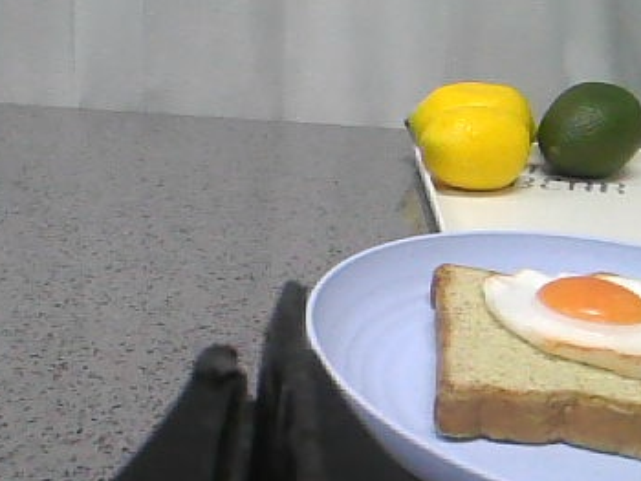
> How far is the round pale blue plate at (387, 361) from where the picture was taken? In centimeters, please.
Approx. 35.4 centimeters
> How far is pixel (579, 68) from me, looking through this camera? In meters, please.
Approx. 0.777 meters
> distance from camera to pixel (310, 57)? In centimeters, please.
Approx. 76.9 centimeters
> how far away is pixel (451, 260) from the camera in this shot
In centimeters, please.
Approx. 41.8 centimeters
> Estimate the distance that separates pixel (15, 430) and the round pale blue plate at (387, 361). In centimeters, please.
Approx. 14.0 centimeters
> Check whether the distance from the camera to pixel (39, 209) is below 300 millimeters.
No
